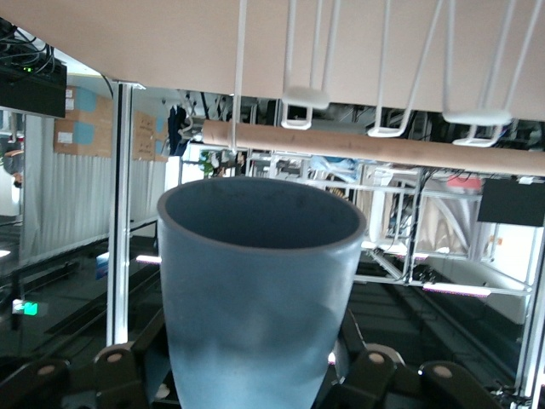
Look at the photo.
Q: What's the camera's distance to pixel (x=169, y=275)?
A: Approximately 4.2 inches.
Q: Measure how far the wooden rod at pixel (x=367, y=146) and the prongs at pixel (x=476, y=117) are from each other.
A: Approximately 2.3 inches.
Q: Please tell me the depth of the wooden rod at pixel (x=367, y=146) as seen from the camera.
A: Looks like 7.4 inches.
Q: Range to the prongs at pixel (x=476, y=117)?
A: Estimated at 5.5 inches.
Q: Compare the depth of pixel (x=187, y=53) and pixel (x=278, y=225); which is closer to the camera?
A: Pixel (x=278, y=225) is nearer.
